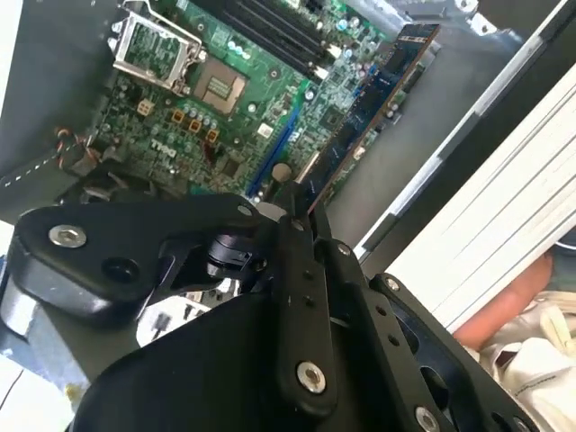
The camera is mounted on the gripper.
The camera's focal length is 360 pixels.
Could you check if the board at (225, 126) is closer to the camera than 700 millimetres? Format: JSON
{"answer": true}

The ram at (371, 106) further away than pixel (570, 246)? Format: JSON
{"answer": false}

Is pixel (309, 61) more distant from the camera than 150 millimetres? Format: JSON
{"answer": true}

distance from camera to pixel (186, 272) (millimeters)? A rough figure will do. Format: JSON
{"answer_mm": 101}

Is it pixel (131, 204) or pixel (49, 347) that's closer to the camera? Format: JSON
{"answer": "pixel (49, 347)"}

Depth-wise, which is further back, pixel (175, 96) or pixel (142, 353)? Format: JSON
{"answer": "pixel (175, 96)"}

